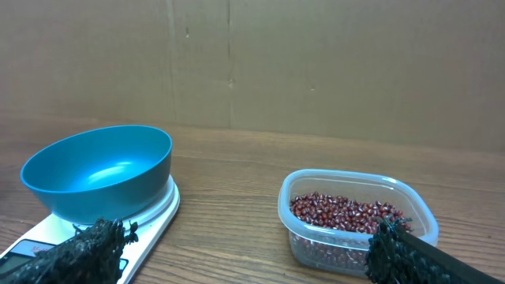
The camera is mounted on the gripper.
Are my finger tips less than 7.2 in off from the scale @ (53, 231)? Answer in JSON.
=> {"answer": false}
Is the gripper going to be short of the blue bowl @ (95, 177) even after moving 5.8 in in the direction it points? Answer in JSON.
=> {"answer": true}
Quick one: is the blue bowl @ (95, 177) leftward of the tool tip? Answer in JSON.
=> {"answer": true}
